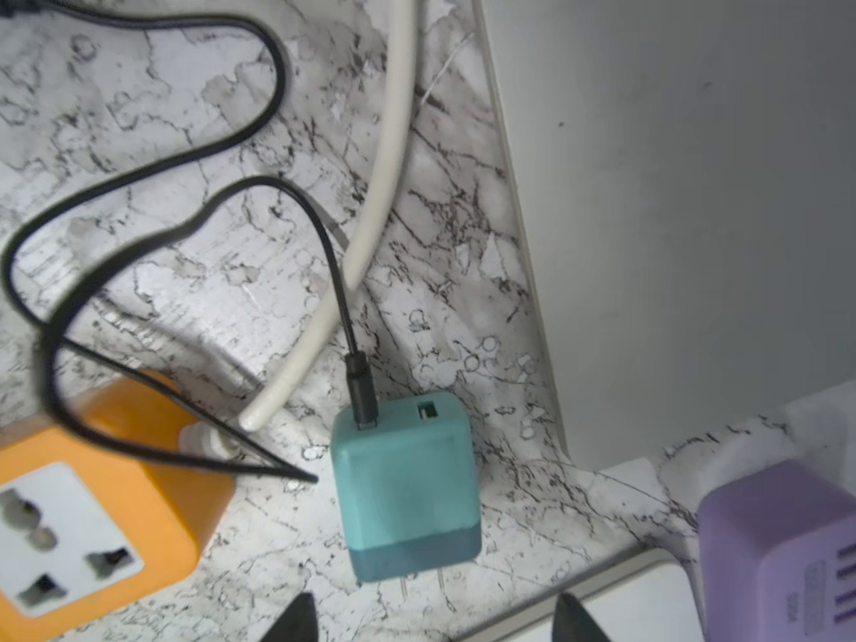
**Question:** What's the grasp width for the teal charger at (404, 464)? Answer in a sentence.
**Answer:** It's about 3.9 centimeters across.

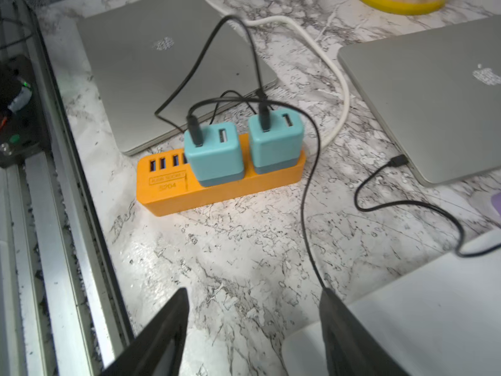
**Question:** What's the grasp width for the plug at (275, 145)? Answer in a sentence.
**Answer:** It's about 4.2 centimeters across.

